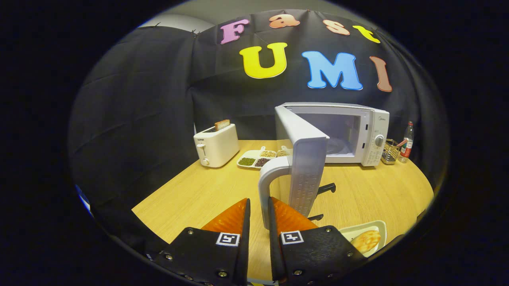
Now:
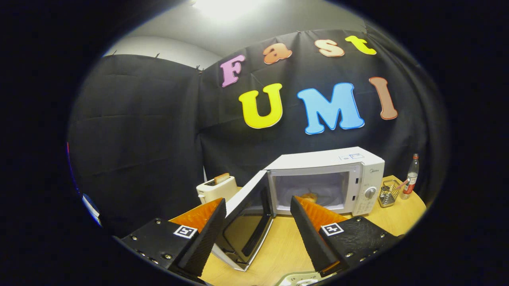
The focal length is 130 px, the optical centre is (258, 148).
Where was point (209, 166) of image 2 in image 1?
[200, 119]
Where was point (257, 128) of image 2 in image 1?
[258, 78]
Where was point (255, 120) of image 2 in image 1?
[256, 70]
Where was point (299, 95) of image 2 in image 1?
[303, 54]
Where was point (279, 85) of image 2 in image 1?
[284, 44]
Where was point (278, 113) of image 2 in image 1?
[282, 66]
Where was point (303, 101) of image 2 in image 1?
[307, 59]
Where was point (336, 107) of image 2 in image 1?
[338, 70]
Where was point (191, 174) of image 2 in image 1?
[181, 129]
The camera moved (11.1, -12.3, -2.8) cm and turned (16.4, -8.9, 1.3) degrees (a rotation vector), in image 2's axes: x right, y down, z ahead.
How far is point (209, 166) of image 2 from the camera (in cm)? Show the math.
Same point in image 1: (200, 119)
Lens distortion: too large to triangulate
Depth by eye ~ 103.0 cm
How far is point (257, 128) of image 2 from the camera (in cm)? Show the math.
Same point in image 1: (258, 78)
Lens distortion: too large to triangulate
Depth by eye ~ 82.8 cm
